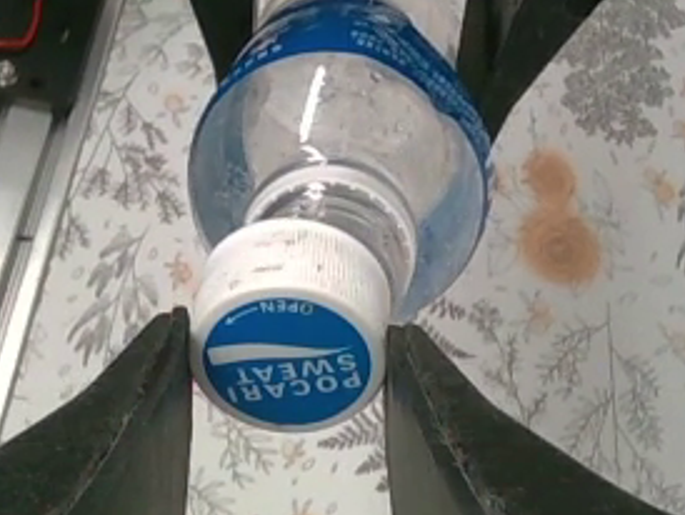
Estimate how far from the lens the spot at pixel x=83, y=353 is. [cm] Number only.
Answer:
44.9
what depth is the spot at pixel x=678, y=218 at
[cm] Number only.
Answer:
55.2
Depth estimate for the spot at pixel x=16, y=166, please. [cm] Number only.
Answer:
48.2
how far is the spot at pixel x=426, y=318 from the spot at pixel x=328, y=456 in real life
[cm] Number only.
Answer:
8.6
The spot at pixel x=568, y=488 is it farther from camera than the spot at pixel x=73, y=113?
Answer:
No
the depth at the spot at pixel x=328, y=456? [cm] Number only.
Answer:
45.5
